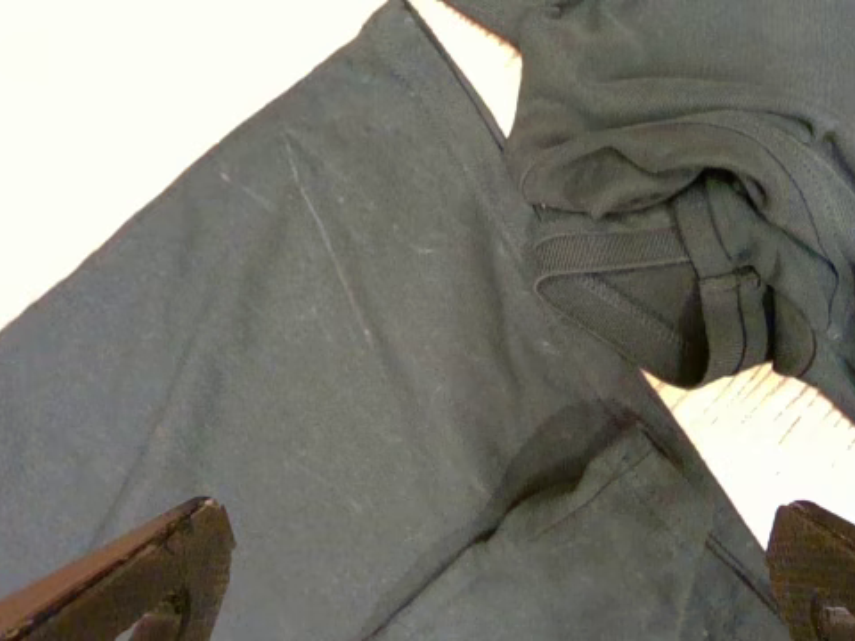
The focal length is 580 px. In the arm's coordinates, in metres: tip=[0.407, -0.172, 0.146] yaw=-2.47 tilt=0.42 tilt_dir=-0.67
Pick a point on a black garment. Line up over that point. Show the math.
Black garment: pixel (802, 152)
Going straight down, the gripper lands at: (536, 392)
Error right in the picture ≈ 0.091 m
Error up in the picture ≈ 0.091 m
Picture right, in the arm's axes = (cos(yaw), sin(yaw)) = (cos(-2.47), sin(-2.47)) = (-0.783, -0.622)
Picture up, in the arm's axes = (-sin(yaw), cos(yaw)) = (0.622, -0.783)
Move = error right × picture right + error up × picture up = 0.091 × (-0.783, -0.622) + 0.091 × (0.622, -0.783) = (-0.015, -0.128) m
Target = tip + move = (0.407, -0.172) + (-0.015, -0.128) = (0.392, -0.300) m
Distance to move = √((-0.015)² + (-0.128)²) = 0.129 m
Lined up already (within 0.02 m)? 0.129 ≥ 0.02, so no
